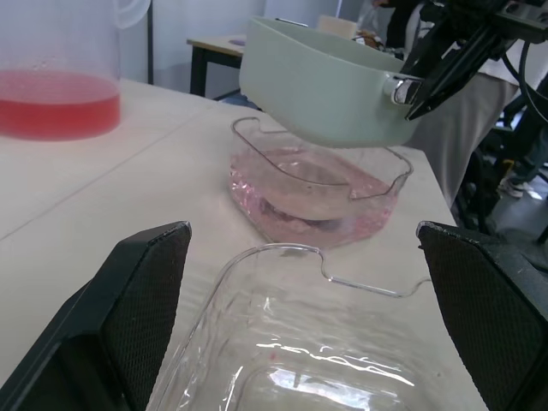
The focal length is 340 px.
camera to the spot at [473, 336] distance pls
0.073 m
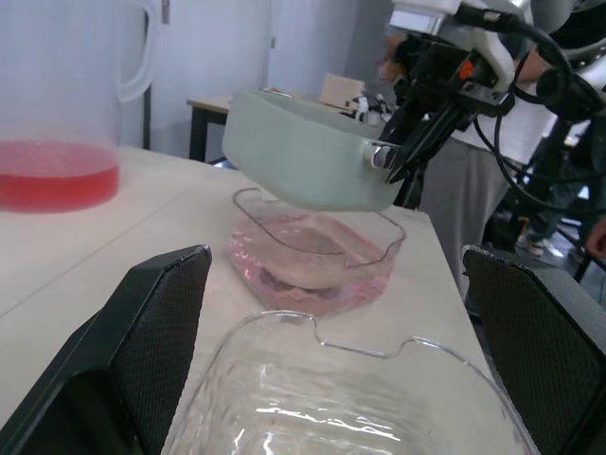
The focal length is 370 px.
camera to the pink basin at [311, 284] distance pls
0.325 m
